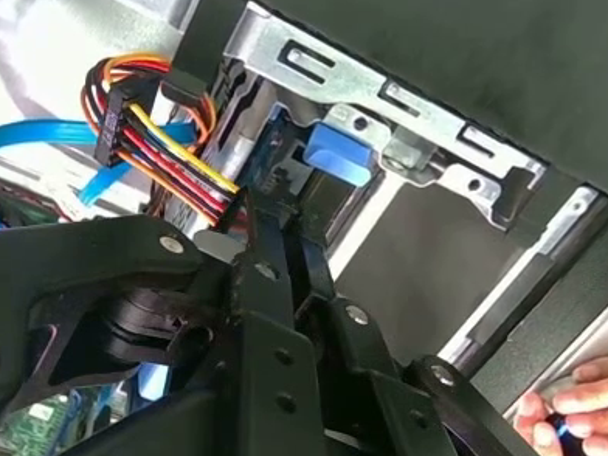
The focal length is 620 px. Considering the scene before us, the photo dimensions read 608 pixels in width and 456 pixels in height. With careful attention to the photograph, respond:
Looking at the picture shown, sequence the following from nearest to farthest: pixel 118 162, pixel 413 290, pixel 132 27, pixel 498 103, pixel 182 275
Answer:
pixel 182 275
pixel 498 103
pixel 118 162
pixel 413 290
pixel 132 27

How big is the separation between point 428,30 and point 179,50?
0.051 meters

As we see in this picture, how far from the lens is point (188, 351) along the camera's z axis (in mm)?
108

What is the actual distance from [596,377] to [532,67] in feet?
1.099

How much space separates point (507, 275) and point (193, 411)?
0.117 metres

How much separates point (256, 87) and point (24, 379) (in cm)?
11.4

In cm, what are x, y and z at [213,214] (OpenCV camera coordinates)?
(-2.3, -0.3, 15.7)

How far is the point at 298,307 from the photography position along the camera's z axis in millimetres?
127

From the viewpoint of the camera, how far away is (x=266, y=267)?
0.119m

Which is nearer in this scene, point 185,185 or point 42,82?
point 185,185

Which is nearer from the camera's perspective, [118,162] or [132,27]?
[118,162]

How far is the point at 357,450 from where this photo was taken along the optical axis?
0.297ft

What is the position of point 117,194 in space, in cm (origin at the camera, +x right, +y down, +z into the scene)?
(-9.9, -1.8, 32.0)

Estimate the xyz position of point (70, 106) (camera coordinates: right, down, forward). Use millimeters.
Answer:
(-115, -60, 297)

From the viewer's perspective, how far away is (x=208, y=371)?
9.1 centimetres

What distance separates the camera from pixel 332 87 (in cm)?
13.9

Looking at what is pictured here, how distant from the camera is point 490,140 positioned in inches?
5.91

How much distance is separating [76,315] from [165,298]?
0.67 inches

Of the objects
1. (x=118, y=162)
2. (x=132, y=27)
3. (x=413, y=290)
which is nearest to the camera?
(x=118, y=162)

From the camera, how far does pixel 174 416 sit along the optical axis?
7.7 cm

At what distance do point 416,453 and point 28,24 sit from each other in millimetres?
270

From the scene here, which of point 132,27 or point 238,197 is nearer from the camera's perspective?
point 238,197

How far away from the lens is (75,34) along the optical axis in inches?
11.13
